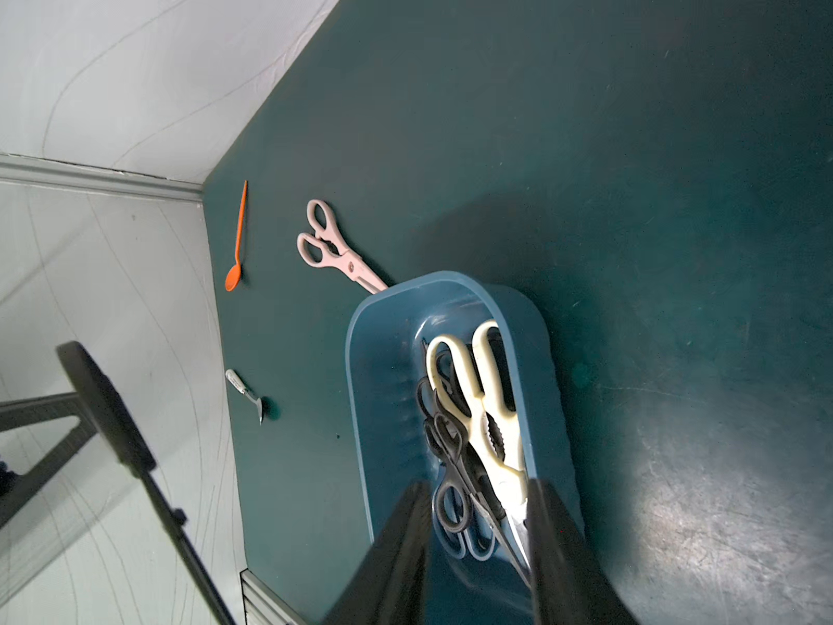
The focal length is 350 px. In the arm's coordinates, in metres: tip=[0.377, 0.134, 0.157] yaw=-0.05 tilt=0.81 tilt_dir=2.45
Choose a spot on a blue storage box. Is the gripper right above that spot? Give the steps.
Blue storage box: pixel (379, 322)
Where the gripper would land: (464, 507)
Gap right in the picture ≈ -0.176 m
Gap up in the picture ≈ 0.036 m
Picture right, in the arm's axes = (cos(yaw), sin(yaw)) = (cos(-0.05), sin(-0.05)) = (0.999, -0.050)
Picture up, in the arm's axes = (-sin(yaw), cos(yaw)) = (0.050, 0.999)
Move = gap right × picture right + gap up × picture up = -0.176 × (0.999, -0.050) + 0.036 × (0.050, 0.999) = (-0.174, 0.045) m
Goal = tip + move = (0.377, 0.134) + (-0.174, 0.045) = (0.203, 0.179) m
Distance to move = √((-0.174)² + 0.045²) = 0.180 m
Lined up (within 0.02 m)? 0.180 ≥ 0.02, so no
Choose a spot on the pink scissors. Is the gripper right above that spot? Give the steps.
Pink scissors: pixel (341, 257)
Where the gripper would land: (464, 507)
Gap right in the picture ≈ -0.288 m
Gap up in the picture ≈ 0.097 m
Picture right, in the arm's axes = (cos(yaw), sin(yaw)) = (cos(-0.05), sin(-0.05)) = (0.999, -0.050)
Picture up, in the arm's axes = (-sin(yaw), cos(yaw)) = (0.050, 0.999)
Move = gap right × picture right + gap up × picture up = -0.288 × (0.999, -0.050) + 0.097 × (0.050, 0.999) = (-0.283, 0.111) m
Goal = tip + move = (0.377, 0.134) + (-0.283, 0.111) = (0.094, 0.245) m
Distance to move = √((-0.283)² + 0.111²) = 0.304 m
Lined up (within 0.02 m)? 0.304 ≥ 0.02, so no
